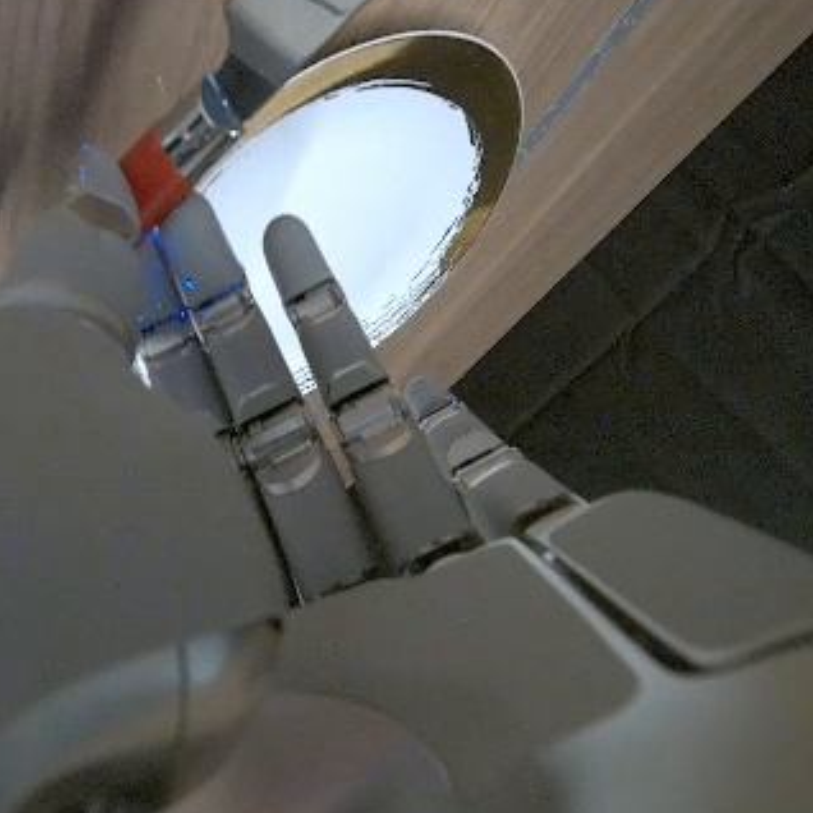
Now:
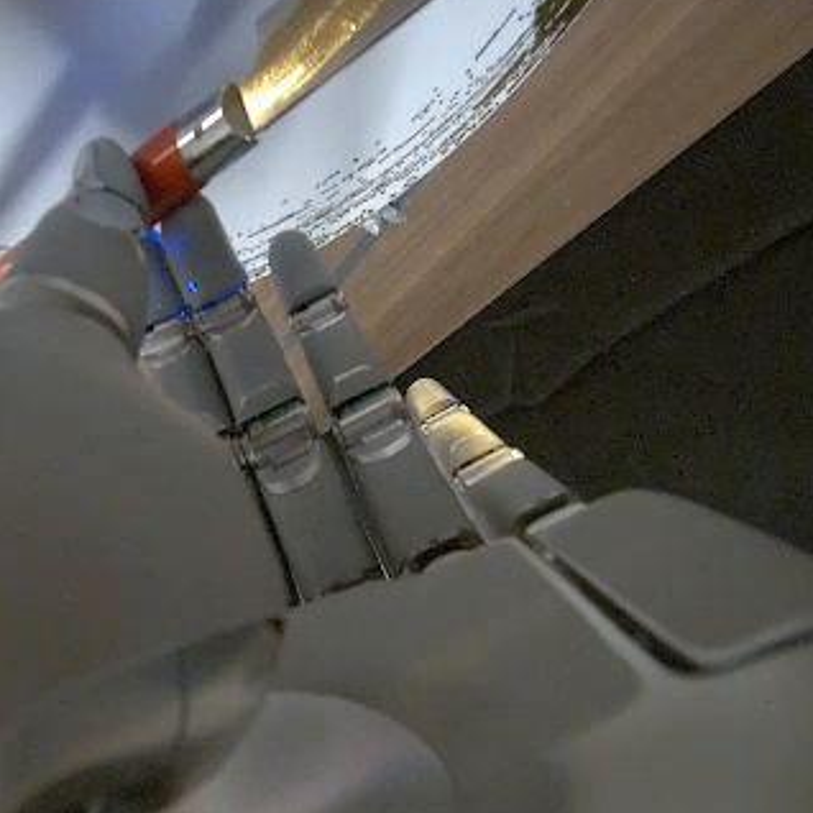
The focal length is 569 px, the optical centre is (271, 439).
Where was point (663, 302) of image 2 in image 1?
[537, 405]
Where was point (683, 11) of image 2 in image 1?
[510, 247]
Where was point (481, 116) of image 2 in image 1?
[418, 304]
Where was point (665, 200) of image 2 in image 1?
[526, 340]
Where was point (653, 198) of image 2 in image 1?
[518, 339]
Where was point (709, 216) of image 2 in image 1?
[553, 348]
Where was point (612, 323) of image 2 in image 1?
[507, 422]
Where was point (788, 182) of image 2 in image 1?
[592, 327]
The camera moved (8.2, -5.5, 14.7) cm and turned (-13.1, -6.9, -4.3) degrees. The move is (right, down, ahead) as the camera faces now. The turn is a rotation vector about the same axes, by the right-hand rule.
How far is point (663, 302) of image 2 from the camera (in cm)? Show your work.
Match in image 1: (537, 405)
Lens distortion: small, but non-square pixels can throw off triangulation
Estimated depth: about 43.9 cm
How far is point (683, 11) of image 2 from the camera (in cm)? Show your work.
Match in image 1: (510, 247)
Lens distortion: small, but non-square pixels can throw off triangulation
Estimated depth: about 24.2 cm
